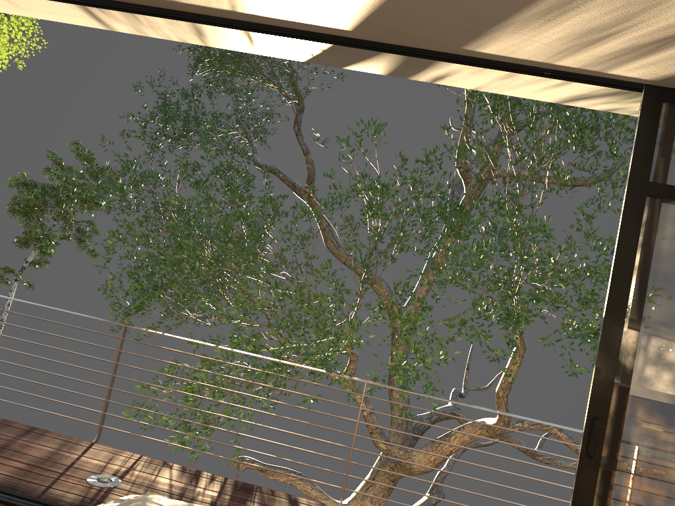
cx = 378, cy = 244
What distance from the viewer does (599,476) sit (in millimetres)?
2453

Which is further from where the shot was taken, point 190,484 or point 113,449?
point 113,449

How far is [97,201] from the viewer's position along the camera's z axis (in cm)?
2094

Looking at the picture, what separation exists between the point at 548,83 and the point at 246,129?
10.0 metres

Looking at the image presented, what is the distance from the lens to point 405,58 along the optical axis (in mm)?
3003

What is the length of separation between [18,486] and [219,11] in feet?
8.36

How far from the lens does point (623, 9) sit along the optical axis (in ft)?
6.02

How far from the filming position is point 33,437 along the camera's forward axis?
362 cm

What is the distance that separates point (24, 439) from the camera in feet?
11.7

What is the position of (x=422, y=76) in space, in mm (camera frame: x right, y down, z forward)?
(255, -971, 3363)

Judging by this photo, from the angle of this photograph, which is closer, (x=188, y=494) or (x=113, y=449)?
(x=188, y=494)

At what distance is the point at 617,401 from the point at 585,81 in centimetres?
145

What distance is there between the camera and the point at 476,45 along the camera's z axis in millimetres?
2508

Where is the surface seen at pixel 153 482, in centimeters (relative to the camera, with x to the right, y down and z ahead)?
(-128, 136, 331)

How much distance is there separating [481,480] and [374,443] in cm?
666

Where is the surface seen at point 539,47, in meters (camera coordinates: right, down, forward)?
(0.66, -0.80, 2.37)

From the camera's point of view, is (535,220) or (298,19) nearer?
(298,19)

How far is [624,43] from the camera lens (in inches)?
84.3

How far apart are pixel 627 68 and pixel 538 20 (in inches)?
23.3

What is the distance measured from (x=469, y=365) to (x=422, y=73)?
12380mm

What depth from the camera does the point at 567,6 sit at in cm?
190

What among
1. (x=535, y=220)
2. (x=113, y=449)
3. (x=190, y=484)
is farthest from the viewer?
(x=535, y=220)

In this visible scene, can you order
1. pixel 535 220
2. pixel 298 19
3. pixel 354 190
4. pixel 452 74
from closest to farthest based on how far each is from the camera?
pixel 298 19
pixel 452 74
pixel 535 220
pixel 354 190
